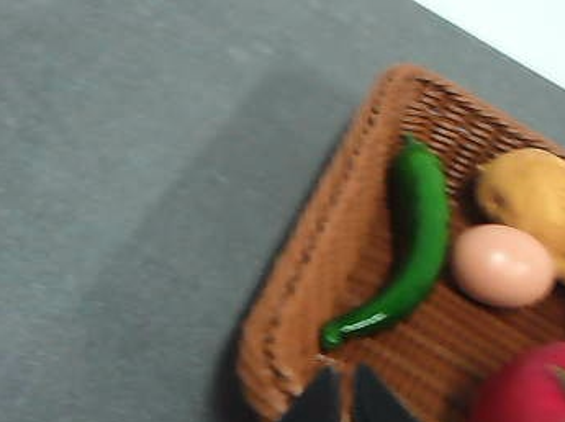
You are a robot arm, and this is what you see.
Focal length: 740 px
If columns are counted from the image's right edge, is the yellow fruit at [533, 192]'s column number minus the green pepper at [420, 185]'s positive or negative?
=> Negative
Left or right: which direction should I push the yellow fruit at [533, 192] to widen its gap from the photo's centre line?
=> Right
